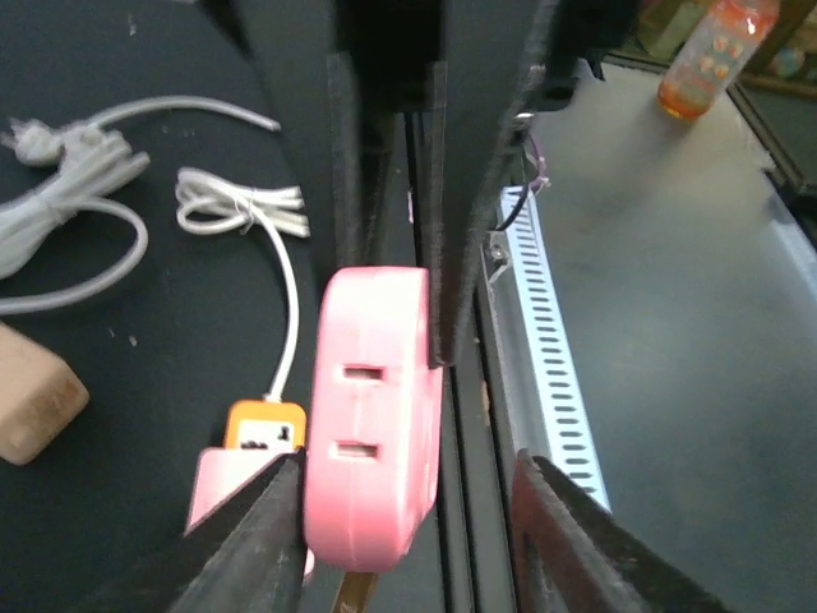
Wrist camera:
### Does the TCP fall short of the tan cube adapter at (44, 395) after 90 millimetres along its heading? Yes or no?
Yes.

### How far does the pink adapter block at (373, 446) sit from the gripper fingertips? I need it in mm.
About 18 millimetres.

### How far is the tan cube adapter at (44, 395) displaced sideways from the gripper fingers? I need it in mm.
Left by 221 millimetres.

